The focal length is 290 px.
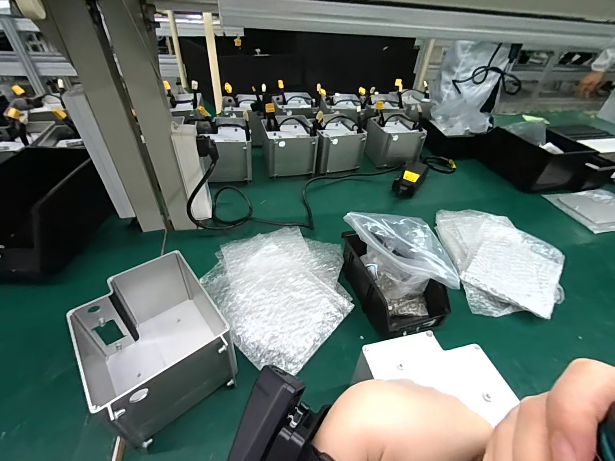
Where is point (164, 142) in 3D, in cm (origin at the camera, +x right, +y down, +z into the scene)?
(-22.5, -13.8, 44.9)

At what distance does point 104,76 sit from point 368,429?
498 mm

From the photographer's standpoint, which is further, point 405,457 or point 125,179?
point 125,179

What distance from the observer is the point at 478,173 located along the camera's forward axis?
2.702 feet

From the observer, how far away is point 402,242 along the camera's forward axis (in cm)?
39.1

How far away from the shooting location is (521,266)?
1.688ft

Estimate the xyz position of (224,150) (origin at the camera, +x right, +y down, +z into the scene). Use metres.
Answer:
(-0.190, -0.183, 0.652)

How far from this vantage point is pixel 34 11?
241mm

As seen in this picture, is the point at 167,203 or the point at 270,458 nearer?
the point at 270,458

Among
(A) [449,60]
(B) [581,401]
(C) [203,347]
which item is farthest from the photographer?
(A) [449,60]

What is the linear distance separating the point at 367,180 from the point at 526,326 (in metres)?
0.47

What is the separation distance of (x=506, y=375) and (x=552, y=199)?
23.19 inches

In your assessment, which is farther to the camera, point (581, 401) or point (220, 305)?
point (220, 305)

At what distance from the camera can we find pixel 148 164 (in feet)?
1.57

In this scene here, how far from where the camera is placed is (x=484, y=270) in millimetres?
503

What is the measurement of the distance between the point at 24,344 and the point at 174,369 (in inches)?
9.95

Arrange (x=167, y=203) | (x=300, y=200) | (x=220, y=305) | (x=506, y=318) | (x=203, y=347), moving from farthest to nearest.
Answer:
1. (x=300, y=200)
2. (x=167, y=203)
3. (x=506, y=318)
4. (x=220, y=305)
5. (x=203, y=347)

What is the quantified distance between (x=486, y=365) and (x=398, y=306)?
153 millimetres

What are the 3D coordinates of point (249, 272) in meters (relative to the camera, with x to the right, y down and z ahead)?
(-0.095, 0.067, 0.470)

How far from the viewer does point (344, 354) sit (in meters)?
0.41

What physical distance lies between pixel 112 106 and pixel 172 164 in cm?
11.0

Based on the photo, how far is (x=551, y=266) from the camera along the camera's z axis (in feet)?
1.69

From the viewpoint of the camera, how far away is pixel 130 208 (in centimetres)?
51.6
